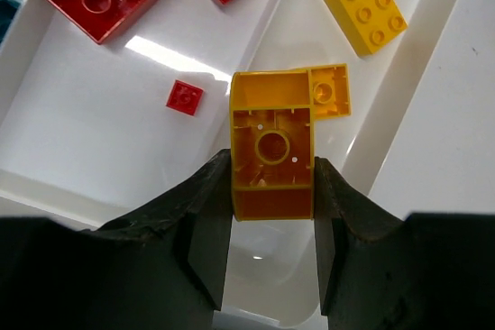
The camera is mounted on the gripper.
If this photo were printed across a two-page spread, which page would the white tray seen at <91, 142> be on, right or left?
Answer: Left.
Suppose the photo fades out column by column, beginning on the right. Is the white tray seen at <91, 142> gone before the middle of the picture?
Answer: No.
